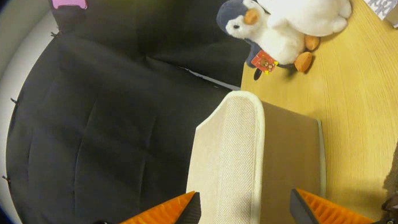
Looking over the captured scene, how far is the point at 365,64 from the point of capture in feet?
0.631

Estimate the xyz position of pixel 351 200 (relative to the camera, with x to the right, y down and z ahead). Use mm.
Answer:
(189, 136, 158)

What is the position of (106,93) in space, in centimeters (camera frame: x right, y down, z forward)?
(-52.4, -12.2, 95.1)

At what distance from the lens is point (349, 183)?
0.173m

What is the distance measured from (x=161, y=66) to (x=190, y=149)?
0.535 meters

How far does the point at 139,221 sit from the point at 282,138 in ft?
0.611

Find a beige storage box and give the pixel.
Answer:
(240, 163)

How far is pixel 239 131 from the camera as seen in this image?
0.203 metres

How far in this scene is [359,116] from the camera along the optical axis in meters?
0.190

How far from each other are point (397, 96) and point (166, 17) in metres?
0.788

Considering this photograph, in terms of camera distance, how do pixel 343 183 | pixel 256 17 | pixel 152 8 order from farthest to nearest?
pixel 152 8, pixel 256 17, pixel 343 183

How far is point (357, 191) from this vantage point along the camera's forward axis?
15.4 centimetres

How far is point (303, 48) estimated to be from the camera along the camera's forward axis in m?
0.328

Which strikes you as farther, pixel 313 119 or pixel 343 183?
pixel 313 119

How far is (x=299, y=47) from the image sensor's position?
324mm

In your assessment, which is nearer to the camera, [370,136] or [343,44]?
[370,136]

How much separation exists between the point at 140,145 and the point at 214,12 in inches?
29.72

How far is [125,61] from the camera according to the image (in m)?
1.003

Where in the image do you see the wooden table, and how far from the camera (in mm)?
[378,71], 167 mm
